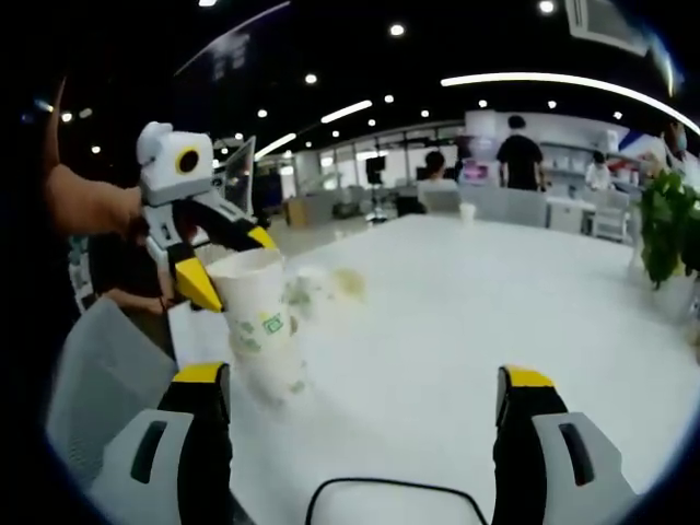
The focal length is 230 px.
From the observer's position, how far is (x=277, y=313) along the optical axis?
6.60 inches

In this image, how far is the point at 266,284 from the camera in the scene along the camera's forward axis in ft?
0.505

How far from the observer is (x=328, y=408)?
0.704ft

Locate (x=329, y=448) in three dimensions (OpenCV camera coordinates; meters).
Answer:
(-0.028, 0.170, 0.166)

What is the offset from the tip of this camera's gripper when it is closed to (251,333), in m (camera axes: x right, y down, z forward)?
(-0.095, -0.004, 0.033)

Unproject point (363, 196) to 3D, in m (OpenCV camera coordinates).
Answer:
(0.106, -1.970, 6.288)

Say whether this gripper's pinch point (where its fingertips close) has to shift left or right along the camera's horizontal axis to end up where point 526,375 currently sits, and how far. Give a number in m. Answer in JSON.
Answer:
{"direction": "right", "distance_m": 0.067}

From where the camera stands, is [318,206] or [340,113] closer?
[340,113]

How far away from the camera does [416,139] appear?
5.525 meters

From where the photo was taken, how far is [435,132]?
5.149m

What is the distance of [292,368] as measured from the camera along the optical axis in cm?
19.4

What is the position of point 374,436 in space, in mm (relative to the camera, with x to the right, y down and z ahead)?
(14, 161, 177)

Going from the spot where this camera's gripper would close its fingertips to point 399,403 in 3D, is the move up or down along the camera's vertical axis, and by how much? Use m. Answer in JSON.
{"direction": "down", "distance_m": 0.089}

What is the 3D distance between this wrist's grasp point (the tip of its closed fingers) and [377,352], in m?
0.179

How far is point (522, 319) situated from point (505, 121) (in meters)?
5.299

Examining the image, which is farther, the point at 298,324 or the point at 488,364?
the point at 298,324

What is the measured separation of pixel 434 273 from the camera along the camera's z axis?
1.674ft

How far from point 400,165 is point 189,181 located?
6623mm

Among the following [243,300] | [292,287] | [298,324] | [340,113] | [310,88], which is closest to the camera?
[243,300]

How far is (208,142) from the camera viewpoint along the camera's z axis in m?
0.167

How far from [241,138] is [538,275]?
6.187 metres

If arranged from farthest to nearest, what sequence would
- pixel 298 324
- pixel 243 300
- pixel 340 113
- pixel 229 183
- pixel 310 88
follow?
pixel 340 113, pixel 310 88, pixel 229 183, pixel 298 324, pixel 243 300

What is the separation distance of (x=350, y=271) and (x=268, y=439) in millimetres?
310

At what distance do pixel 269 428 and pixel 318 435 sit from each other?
0.055m

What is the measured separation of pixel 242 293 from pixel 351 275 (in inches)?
11.09

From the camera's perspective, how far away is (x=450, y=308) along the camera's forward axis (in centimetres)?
37.1

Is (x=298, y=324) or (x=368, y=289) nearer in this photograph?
(x=298, y=324)
